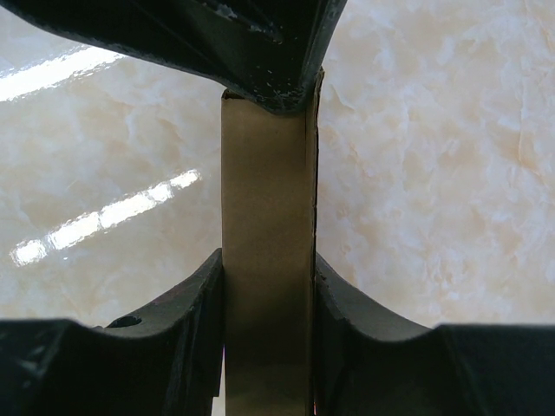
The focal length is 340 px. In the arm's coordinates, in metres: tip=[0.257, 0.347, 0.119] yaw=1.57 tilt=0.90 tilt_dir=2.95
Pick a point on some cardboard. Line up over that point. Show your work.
Cardboard: at (269, 149)
Going straight down, the gripper lands at: (268, 256)
Gap right in the picture ≈ -0.007 m
Gap up in the picture ≈ 0.041 m
Picture right, in the arm's axes = (cos(yaw), sin(yaw)) = (cos(1.57), sin(1.57)) = (0.001, 1.000)
Picture up, in the arm's axes = (-sin(yaw), cos(yaw)) = (-1.000, 0.001)
Move = gap right × picture right + gap up × picture up = -0.007 × (0.001, 1.000) + 0.041 × (-1.000, 0.001) = (-0.041, -0.007) m
New position = tip + move = (0.257, 0.347) + (-0.041, -0.007) = (0.216, 0.340) m
Distance to move = √((-0.041)² + (-0.007)²) = 0.042 m
Already lined up (within 0.02 m)? 0.042 ≥ 0.02, so no
